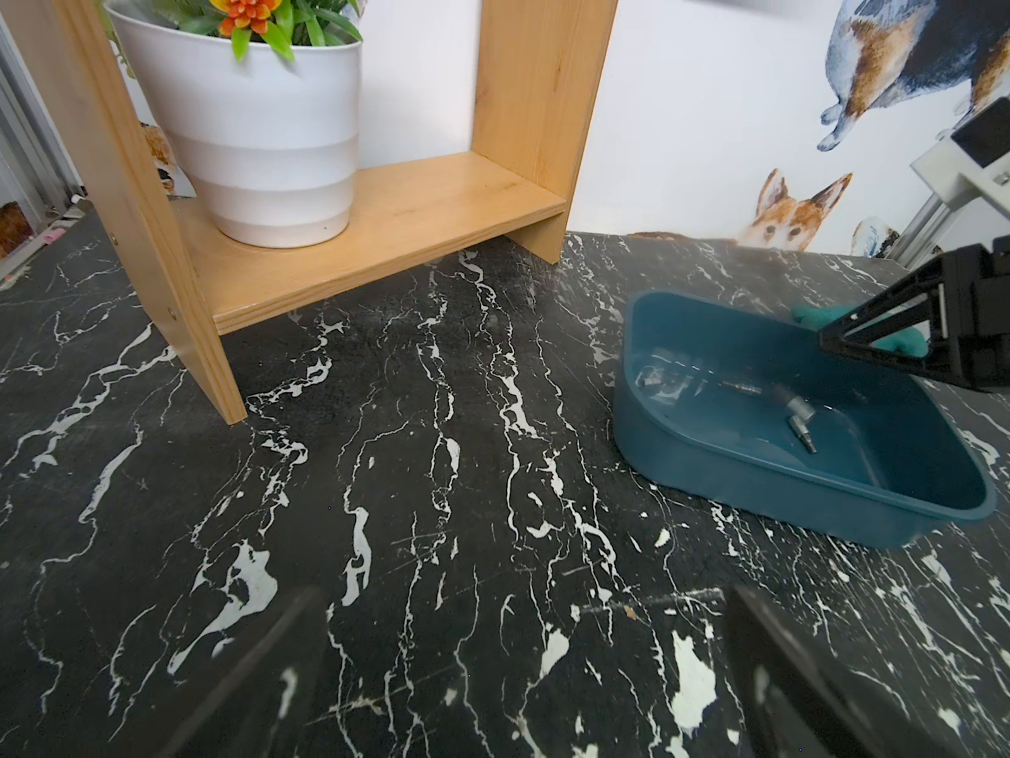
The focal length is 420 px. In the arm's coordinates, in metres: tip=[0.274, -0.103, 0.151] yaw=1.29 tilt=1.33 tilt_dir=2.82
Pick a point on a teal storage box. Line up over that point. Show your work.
Teal storage box: at (715, 364)
Going straight down, the gripper lands at: (470, 745)
Gap right in the picture ≈ 0.199 m
Gap up in the picture ≈ 0.259 m
Picture right, in the arm's axes = (cos(yaw), sin(yaw)) = (cos(1.29), sin(1.29)) = (0.277, 0.961)
Picture up, in the arm's axes = (-sin(yaw), cos(yaw)) = (-0.961, 0.277)
Move = gap right · picture right + gap up · picture up = 0.199 · (0.277, 0.961) + 0.259 · (-0.961, 0.277) = (-0.194, 0.263) m
New position = tip + move = (0.274, -0.103) + (-0.194, 0.263) = (0.080, 0.160) m
Distance to move = √((-0.194)² + 0.263²) = 0.327 m
Lined up already (within 0.02 m)? 0.327 ≥ 0.02, so no
